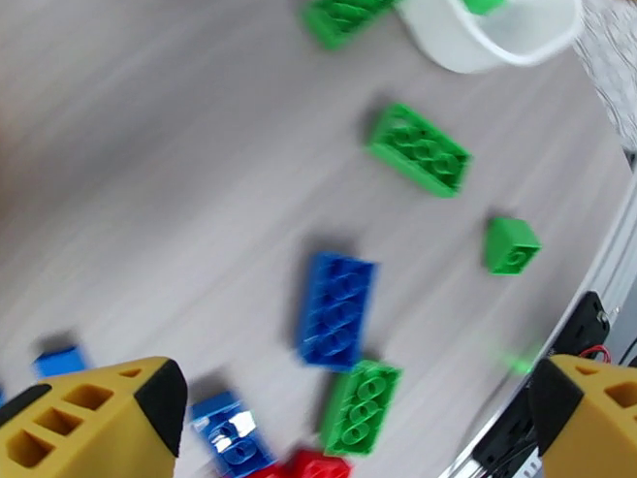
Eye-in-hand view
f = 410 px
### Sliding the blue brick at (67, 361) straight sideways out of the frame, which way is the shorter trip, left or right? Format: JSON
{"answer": "left"}

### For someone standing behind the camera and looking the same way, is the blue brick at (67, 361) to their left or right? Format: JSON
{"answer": "left"}

